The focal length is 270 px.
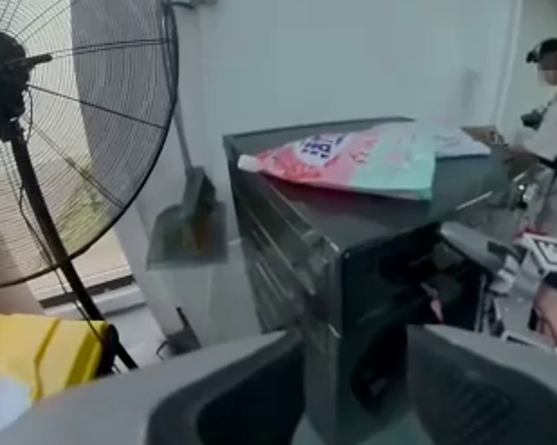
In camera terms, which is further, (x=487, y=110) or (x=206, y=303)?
(x=487, y=110)

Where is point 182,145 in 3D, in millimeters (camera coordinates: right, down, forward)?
(-303, -235, 834)

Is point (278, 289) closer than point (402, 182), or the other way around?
point (402, 182)

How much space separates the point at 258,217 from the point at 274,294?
17.3 cm

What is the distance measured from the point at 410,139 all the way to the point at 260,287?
0.50 meters

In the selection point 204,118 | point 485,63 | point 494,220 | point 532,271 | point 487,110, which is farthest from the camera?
point 487,110

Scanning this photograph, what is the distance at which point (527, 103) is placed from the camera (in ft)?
5.99

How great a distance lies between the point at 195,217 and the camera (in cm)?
78.7

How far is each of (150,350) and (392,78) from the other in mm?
1629

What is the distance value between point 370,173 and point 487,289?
8.08 inches

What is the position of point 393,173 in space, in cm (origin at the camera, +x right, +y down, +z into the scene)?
(13.6, -5.8, 29.8)

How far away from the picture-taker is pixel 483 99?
1.36 m

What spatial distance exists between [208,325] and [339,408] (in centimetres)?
61.8

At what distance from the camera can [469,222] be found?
0.33 meters

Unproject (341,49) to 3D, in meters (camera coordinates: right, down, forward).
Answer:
(0.212, -0.652, 0.880)

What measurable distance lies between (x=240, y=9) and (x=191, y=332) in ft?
4.08

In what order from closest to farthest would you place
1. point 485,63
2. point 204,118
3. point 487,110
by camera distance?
point 204,118, point 485,63, point 487,110

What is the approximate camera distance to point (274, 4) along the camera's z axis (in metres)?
0.72

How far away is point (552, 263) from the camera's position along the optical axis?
0.21 meters

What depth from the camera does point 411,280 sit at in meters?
0.33

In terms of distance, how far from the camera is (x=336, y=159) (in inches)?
13.21

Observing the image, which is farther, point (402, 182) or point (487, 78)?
point (487, 78)

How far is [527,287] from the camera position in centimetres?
22.1
